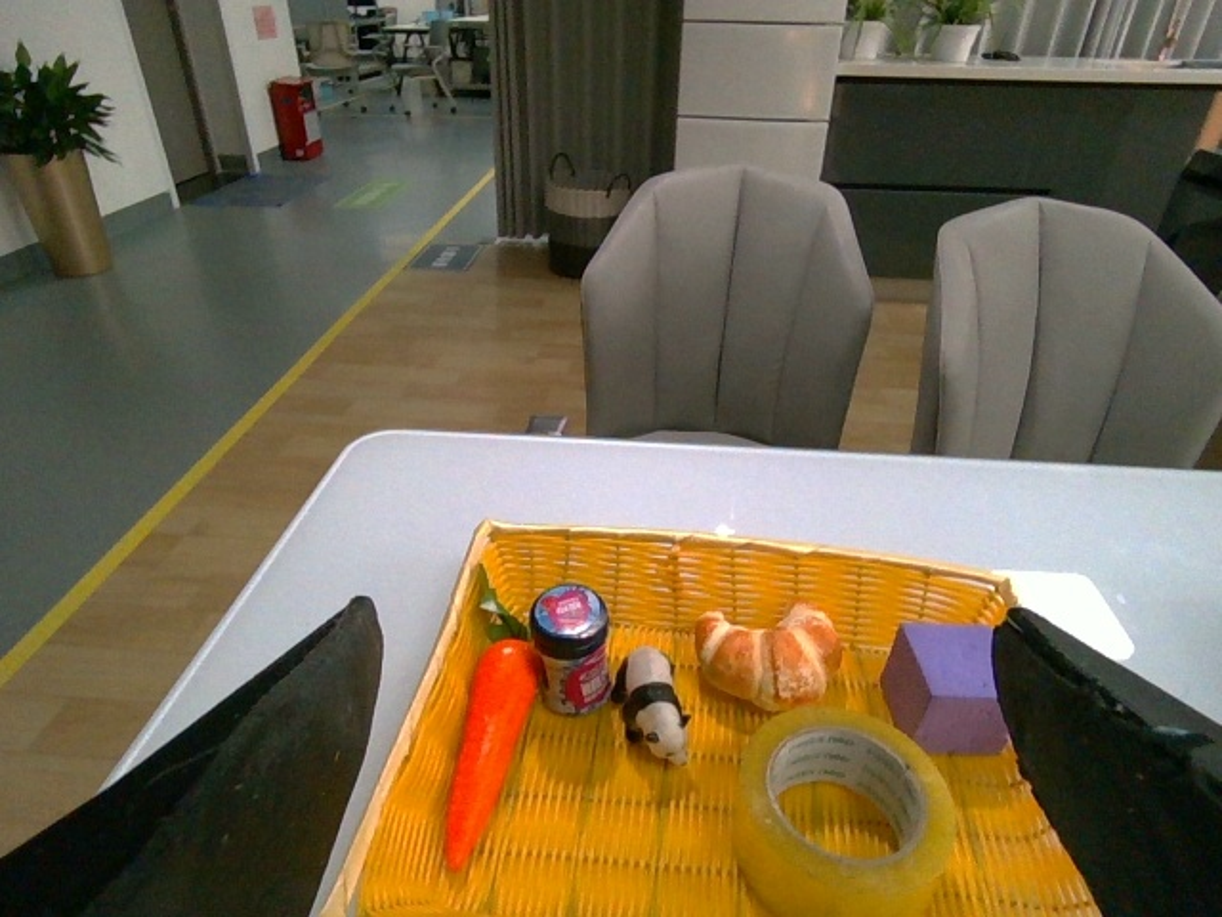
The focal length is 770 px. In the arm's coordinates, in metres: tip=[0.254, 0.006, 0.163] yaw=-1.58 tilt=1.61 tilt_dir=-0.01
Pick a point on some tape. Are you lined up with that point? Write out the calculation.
Tape: pixel (860, 753)
Spot straight below the gripper: below the image
Error right in the image ≈ 0.142 m
Error up in the image ≈ 0.225 m
Image right, in the arm's axes = (cos(yaw), sin(yaw)) = (cos(-1.58), sin(-1.58)) = (-0.009, -1.000)
Image up, in the arm's axes = (-sin(yaw), cos(yaw)) = (1.000, -0.009)
Move = error right * image right + error up * image up = 0.142 * (-0.009, -1.000) + 0.225 * (1.000, -0.009) = (0.224, -0.144) m
New position = tip + move = (0.254, 0.006) + (0.224, -0.144) = (0.478, -0.138) m
Length of the move = sqrt(0.224^2 + (-0.144)^2) = 0.266 m
Lined up (within 0.02 m)? 0.266 >= 0.02, so no
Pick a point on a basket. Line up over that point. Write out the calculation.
Basket: pixel (604, 830)
Spot straight below the gripper: below the image
Error right in the image ≈ -0.002 m
Error up in the image ≈ 0.203 m
Image right, in the arm's axes = (cos(yaw), sin(yaw)) = (cos(-1.58), sin(-1.58)) = (-0.009, -1.000)
Image up, in the arm's axes = (-sin(yaw), cos(yaw)) = (1.000, -0.009)
Move = error right * image right + error up * image up = -0.002 * (-0.009, -1.000) + 0.203 * (1.000, -0.009) = (0.203, 0.000) m
New position = tip + move = (0.254, 0.006) + (0.203, 0.000) = (0.457, 0.006) m
Length of the move = sqrt(0.203^2 + 0.000^2) = 0.203 m
Lined up already (within 0.02 m)? 0.203 >= 0.02, so no
